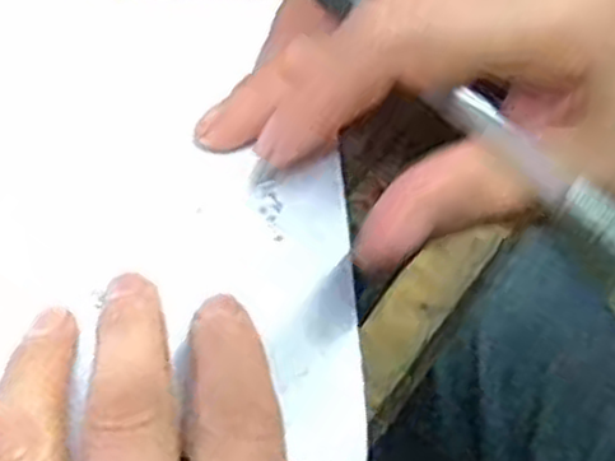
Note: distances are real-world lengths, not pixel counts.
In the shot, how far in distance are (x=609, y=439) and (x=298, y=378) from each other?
36.0 centimetres

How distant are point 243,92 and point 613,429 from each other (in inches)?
14.41

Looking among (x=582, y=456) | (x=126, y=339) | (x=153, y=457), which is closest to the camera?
(x=153, y=457)

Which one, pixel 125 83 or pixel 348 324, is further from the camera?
pixel 125 83

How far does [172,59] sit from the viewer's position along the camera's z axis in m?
0.267

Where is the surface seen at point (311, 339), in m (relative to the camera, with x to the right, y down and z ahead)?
(0.001, 0.026, 0.223)

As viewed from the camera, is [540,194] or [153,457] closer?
[153,457]

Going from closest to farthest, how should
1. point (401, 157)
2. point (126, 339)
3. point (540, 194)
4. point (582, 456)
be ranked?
point (126, 339)
point (540, 194)
point (401, 157)
point (582, 456)

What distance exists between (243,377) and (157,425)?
2.2 centimetres

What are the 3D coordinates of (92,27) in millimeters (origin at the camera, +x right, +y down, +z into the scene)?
(-64, -60, 274)

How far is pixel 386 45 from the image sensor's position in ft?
0.677

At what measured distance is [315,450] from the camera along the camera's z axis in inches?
8.20

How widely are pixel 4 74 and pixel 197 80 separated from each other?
0.057 metres

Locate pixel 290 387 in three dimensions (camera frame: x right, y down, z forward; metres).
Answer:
(-0.004, 0.036, 0.217)

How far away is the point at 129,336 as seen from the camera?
0.204 m

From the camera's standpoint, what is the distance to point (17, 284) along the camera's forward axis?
0.231 metres

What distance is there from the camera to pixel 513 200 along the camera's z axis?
0.223m

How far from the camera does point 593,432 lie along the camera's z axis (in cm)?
53.0

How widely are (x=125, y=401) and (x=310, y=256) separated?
0.069 meters

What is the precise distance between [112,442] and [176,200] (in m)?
0.081

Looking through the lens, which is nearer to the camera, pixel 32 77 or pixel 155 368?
pixel 155 368

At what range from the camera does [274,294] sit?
0.763 feet

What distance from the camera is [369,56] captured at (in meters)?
0.207
